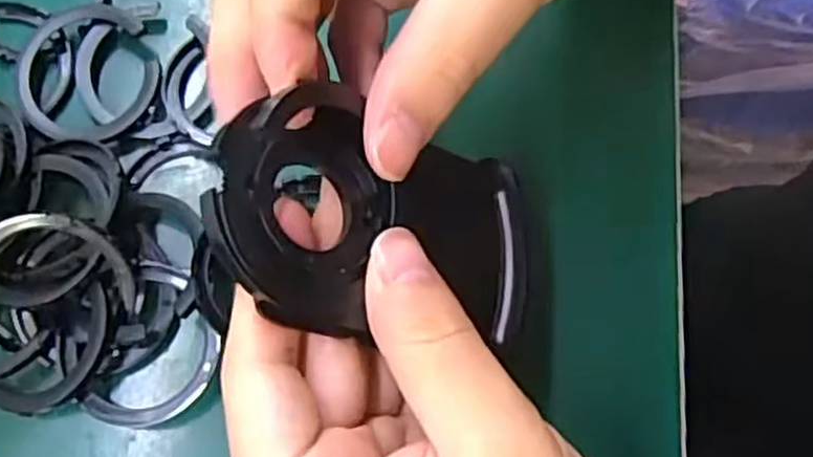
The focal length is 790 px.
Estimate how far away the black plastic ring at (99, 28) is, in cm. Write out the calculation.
Opposite edges: (16, 72), (160, 72)
Real size ≈ 5.0 cm
Size in the image = 160 − 16 = 144 px
Depth = focal length × real size / size in the image = 790 × 5.0 / 144 = 27.4 cm
